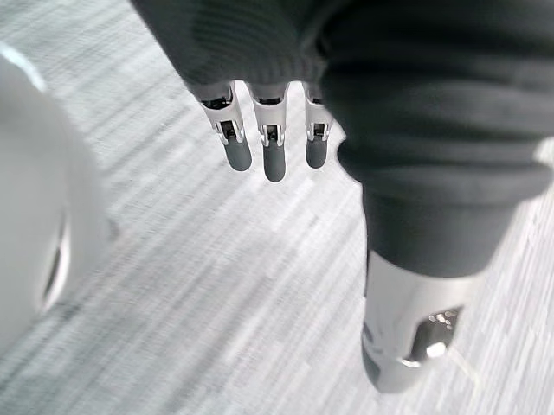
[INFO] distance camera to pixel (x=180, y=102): 56.1 cm
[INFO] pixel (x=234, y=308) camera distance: 59.8 cm
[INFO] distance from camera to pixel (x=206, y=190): 57.9 cm
